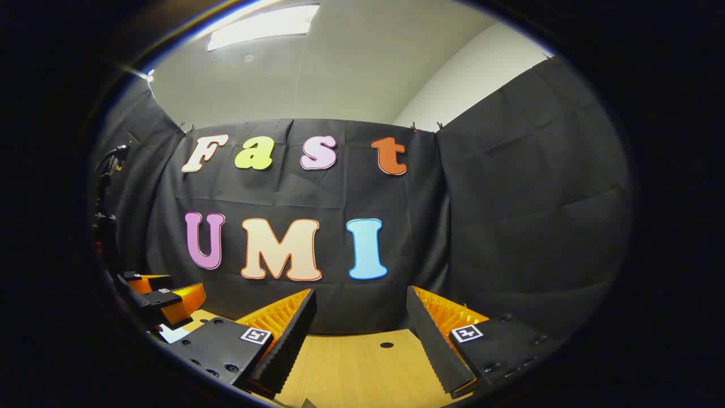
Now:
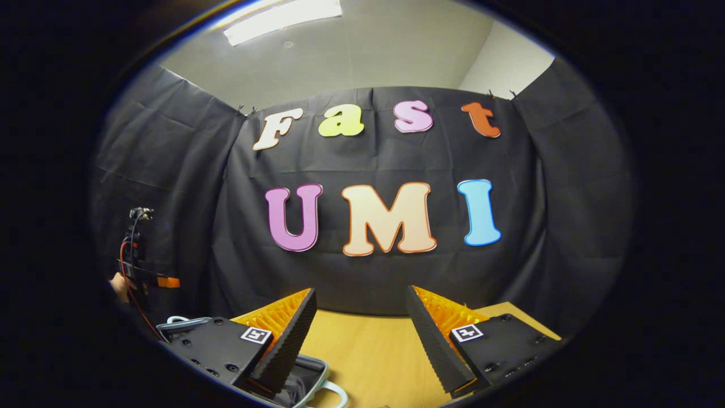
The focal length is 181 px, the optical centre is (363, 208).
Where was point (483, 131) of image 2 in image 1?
[387, 169]
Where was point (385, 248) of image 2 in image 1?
[275, 275]
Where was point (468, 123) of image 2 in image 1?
[373, 161]
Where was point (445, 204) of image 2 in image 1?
[333, 240]
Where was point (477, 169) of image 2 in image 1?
[369, 208]
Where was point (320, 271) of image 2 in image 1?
[225, 288]
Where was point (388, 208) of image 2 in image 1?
[279, 241]
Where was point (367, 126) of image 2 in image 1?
[275, 161]
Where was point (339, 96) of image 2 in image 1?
[262, 126]
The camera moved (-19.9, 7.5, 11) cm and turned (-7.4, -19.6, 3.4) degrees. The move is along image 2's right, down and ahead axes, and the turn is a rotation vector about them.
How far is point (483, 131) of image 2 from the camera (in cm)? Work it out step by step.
In image 1: (387, 169)
Lens distortion: too large to triangulate
Depth by eye: about 69.7 cm
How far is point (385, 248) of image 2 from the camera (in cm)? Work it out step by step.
In image 1: (275, 275)
Lens distortion: too large to triangulate
Depth by eye: about 67.6 cm
